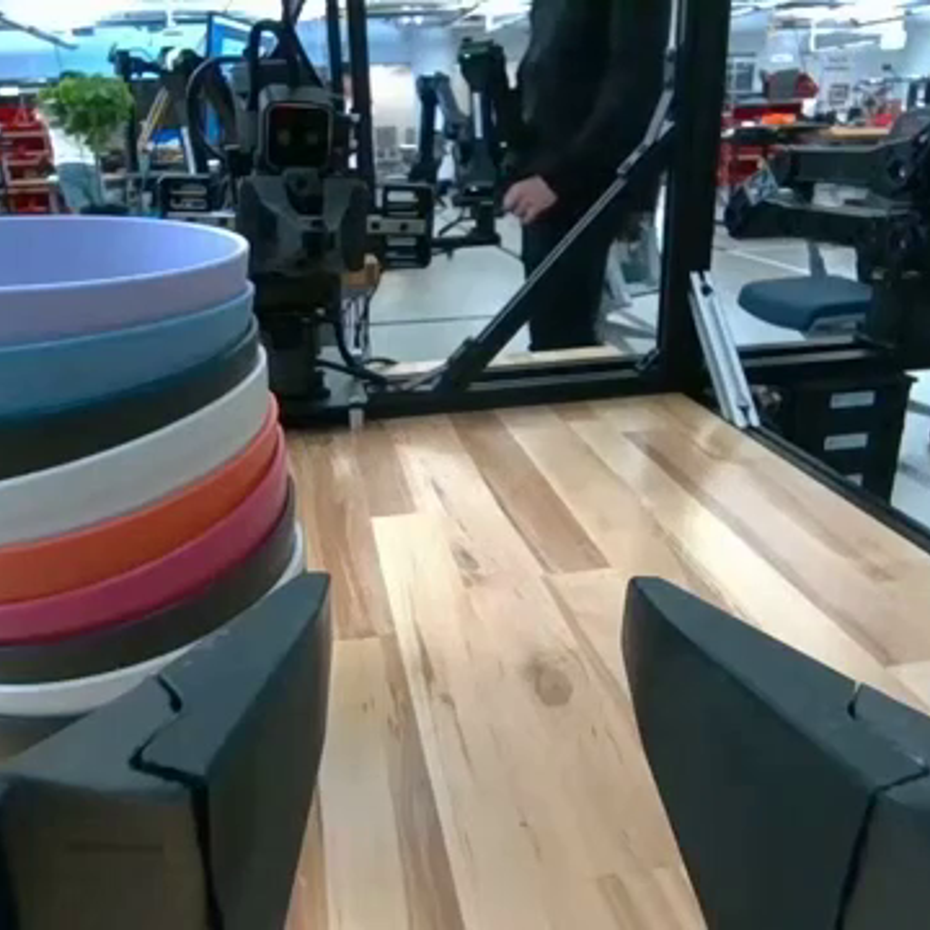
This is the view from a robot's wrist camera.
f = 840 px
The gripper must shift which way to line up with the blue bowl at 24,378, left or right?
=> The answer is left.
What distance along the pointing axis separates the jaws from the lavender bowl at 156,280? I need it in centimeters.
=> That'd be 14.5 centimeters.
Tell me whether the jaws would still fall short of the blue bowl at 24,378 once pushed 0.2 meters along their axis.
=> No.
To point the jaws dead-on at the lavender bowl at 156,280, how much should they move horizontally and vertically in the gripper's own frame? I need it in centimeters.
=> You'd move 8.5 centimeters left and 2.6 centimeters up.
